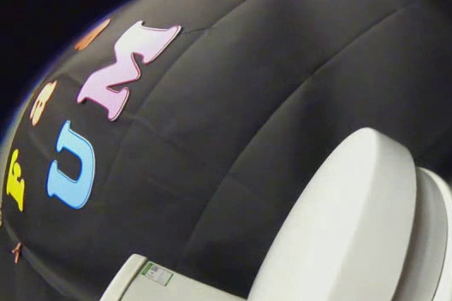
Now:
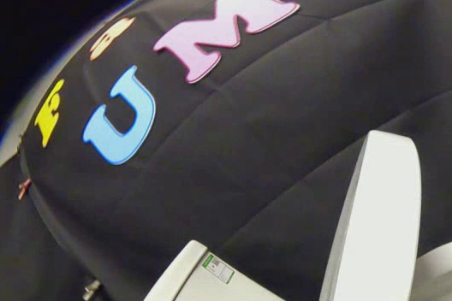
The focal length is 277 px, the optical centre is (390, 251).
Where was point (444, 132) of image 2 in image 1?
[353, 87]
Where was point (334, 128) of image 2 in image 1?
[240, 116]
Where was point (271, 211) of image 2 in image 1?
[212, 211]
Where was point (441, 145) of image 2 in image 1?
[354, 101]
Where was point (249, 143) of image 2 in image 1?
[173, 154]
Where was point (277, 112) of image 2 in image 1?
[187, 119]
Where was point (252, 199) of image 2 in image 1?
[191, 204]
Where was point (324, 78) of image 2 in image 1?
[218, 75]
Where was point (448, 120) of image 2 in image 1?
[351, 75]
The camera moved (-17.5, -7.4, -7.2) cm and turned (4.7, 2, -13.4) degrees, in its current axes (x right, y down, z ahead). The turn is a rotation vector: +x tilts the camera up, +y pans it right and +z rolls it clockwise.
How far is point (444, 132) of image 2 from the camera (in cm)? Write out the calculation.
Match in image 1: (353, 87)
Lens distortion: too large to triangulate
Depth by eye: about 74.6 cm
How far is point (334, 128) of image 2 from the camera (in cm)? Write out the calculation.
Match in image 1: (240, 116)
Lens distortion: too large to triangulate
Depth by eye: about 68.7 cm
